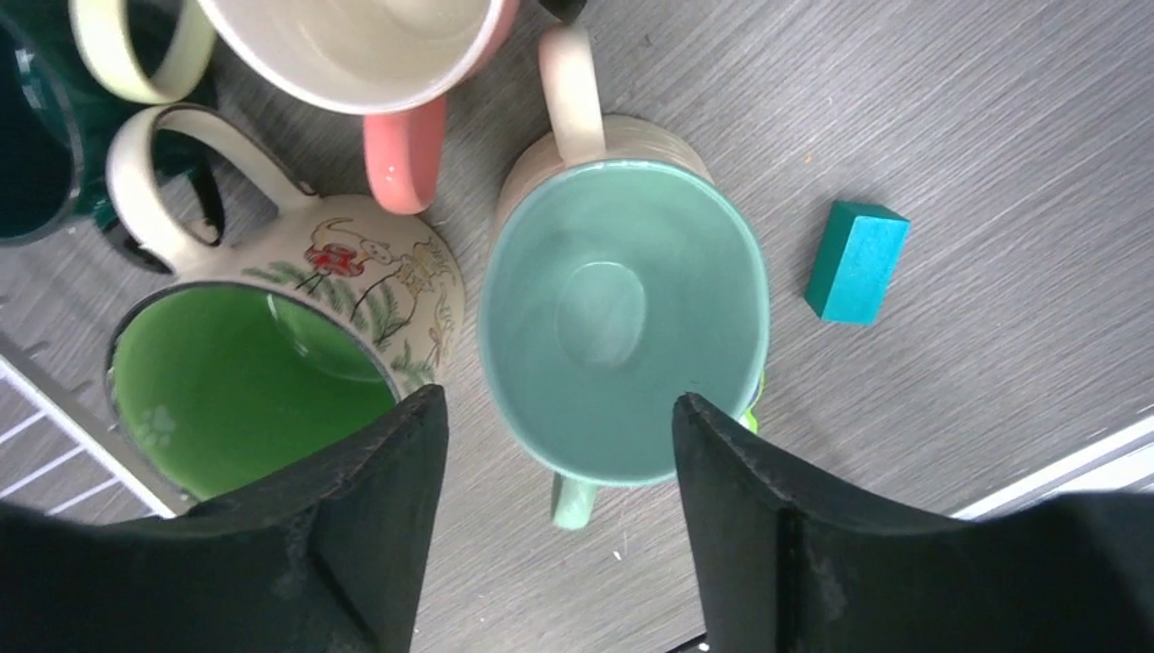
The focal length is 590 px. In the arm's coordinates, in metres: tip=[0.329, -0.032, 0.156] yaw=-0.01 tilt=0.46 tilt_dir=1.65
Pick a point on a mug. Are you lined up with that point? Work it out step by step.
Mug: pixel (298, 332)
Going straight down, the gripper lands at: (570, 296)
Offset right in the image ≈ -0.140 m
Offset up in the image ≈ -0.043 m
Image right, in the arm's axes = (cos(yaw), sin(yaw)) = (cos(-0.01), sin(-0.01)) = (1.000, -0.010)
Image up, in the arm's axes = (-sin(yaw), cos(yaw)) = (0.010, 1.000)
Move = offset right × image right + offset up × image up = -0.140 × (1.000, -0.010) + (-0.043) × (0.010, 1.000) = (-0.140, -0.042) m
Goal = tip + move = (0.329, -0.032) + (-0.140, -0.042) = (0.189, -0.074) m
Length of the move = √((-0.140)² + (-0.042)²) = 0.146 m
Lined up (within 0.02 m)? 0.146 ≥ 0.02, so no
